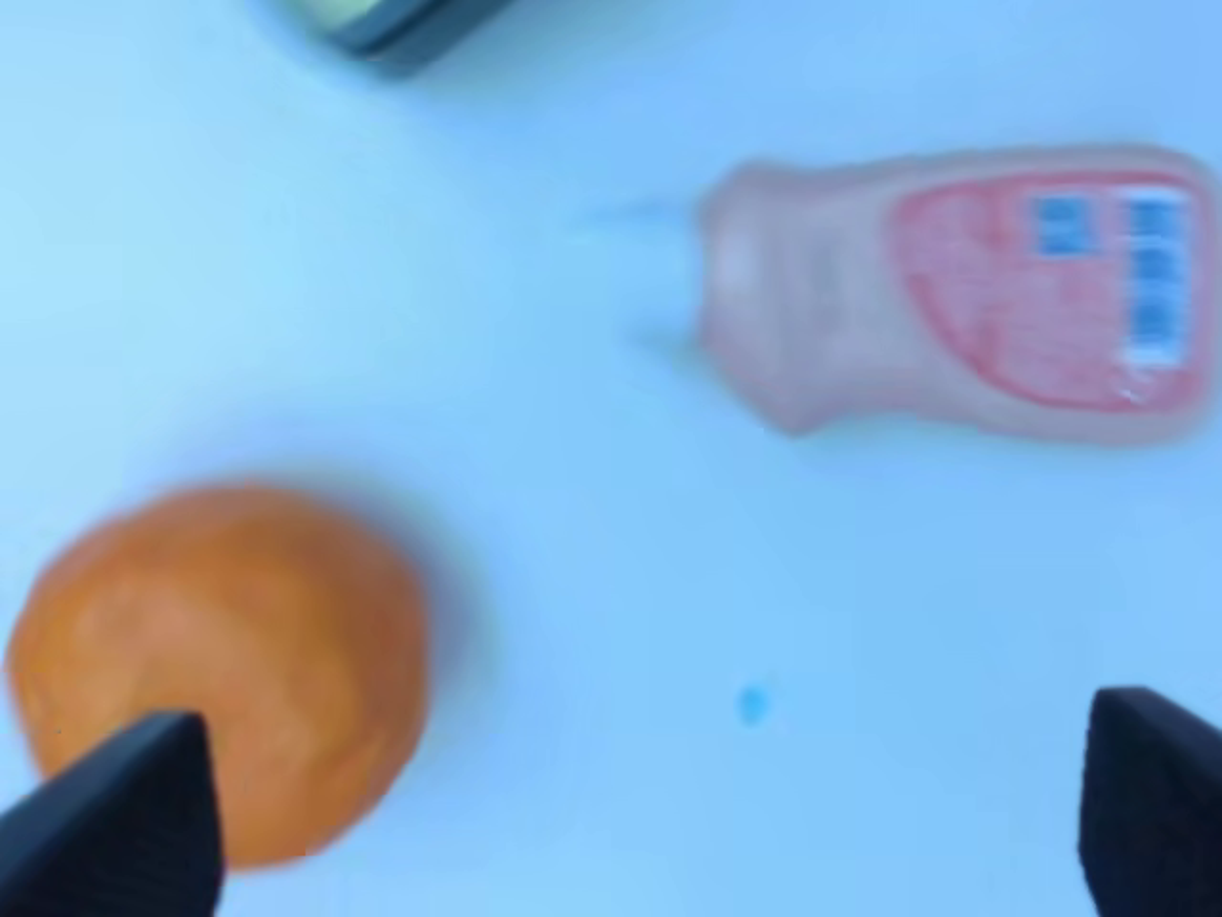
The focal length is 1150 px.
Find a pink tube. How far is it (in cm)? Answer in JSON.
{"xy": [972, 295], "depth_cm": 20.9}
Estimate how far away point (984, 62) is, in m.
0.226
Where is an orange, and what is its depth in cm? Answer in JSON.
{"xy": [220, 660], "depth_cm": 18.8}
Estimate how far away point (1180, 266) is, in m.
0.210
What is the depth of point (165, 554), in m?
0.195
